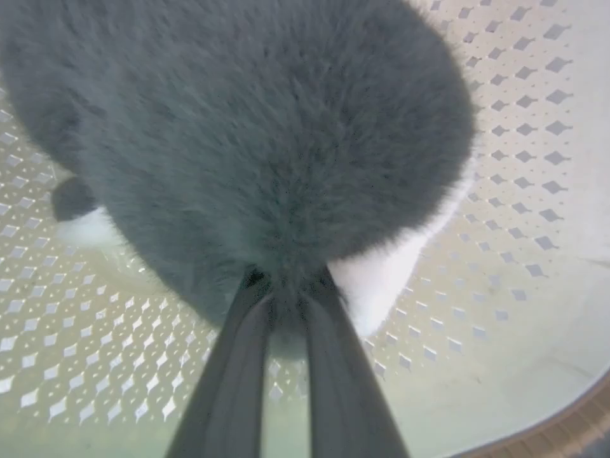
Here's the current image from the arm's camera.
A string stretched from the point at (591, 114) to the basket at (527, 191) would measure 1.7 inches.
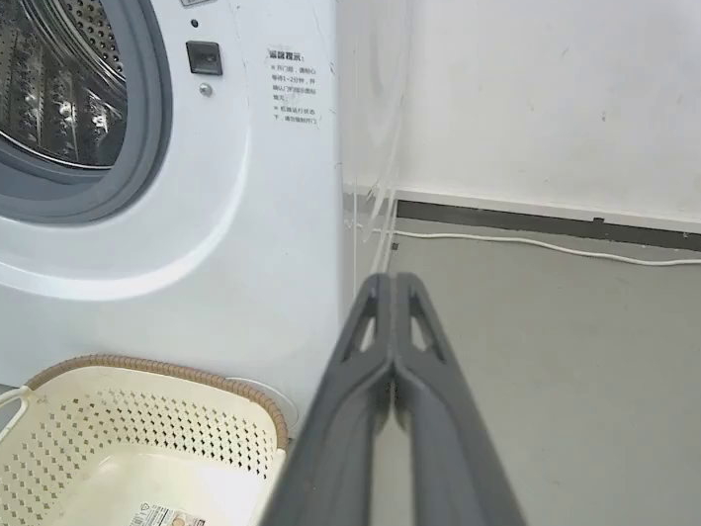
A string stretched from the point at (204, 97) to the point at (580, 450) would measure 23.9 inches.
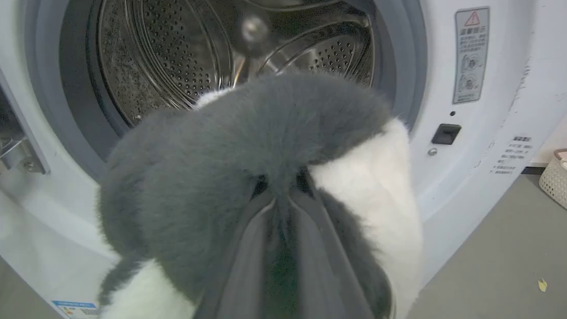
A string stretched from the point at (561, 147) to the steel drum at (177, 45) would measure 56.9 inches.
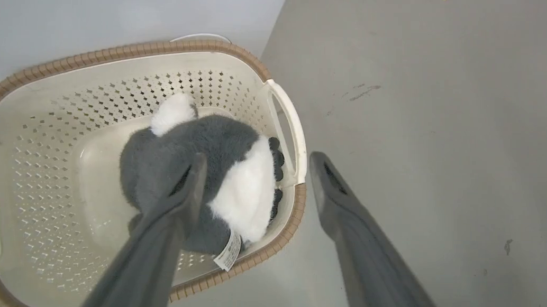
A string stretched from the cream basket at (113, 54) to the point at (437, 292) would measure 23.5 inches.
